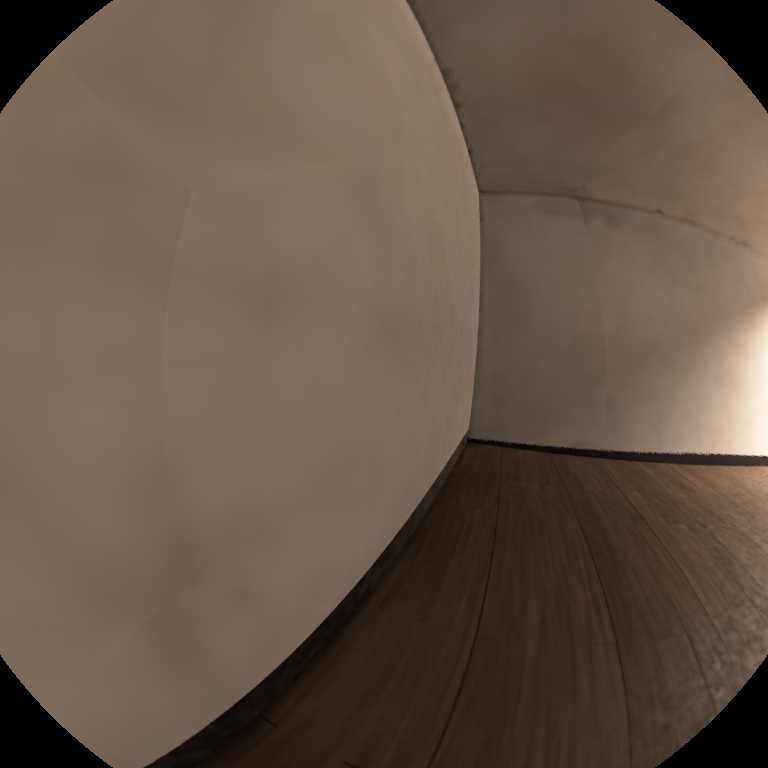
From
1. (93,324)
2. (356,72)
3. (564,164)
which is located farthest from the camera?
(564,164)

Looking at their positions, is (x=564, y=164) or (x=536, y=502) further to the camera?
(x=564, y=164)

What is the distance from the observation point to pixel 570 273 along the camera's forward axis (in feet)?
7.173

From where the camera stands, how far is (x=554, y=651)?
439 mm

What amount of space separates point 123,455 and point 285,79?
1.752 feet

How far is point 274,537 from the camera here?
0.367 meters

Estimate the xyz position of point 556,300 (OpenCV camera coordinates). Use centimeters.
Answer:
(164.4, -79.6, 227.5)

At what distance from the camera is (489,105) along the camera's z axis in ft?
3.986

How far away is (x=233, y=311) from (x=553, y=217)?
314.0cm

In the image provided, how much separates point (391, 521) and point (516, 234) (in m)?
2.804

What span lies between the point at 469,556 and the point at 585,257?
277.9 cm

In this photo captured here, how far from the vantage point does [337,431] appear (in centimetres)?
51.4

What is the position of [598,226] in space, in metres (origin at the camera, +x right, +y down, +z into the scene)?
(2.187, -1.606, 1.985)

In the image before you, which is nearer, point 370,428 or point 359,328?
point 359,328

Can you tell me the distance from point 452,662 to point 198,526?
0.733 meters

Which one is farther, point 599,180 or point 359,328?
point 599,180

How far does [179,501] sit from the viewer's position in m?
0.227

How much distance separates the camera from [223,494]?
28.4 centimetres

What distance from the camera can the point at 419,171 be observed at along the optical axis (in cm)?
77.1

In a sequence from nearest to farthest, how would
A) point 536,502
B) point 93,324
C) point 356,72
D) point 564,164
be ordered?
point 93,324, point 356,72, point 536,502, point 564,164

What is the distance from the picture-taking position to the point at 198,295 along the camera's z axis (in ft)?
0.772

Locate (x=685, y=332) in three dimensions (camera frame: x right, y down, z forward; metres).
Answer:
(3.055, -0.522, 1.658)

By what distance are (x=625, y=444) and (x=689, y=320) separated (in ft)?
4.954
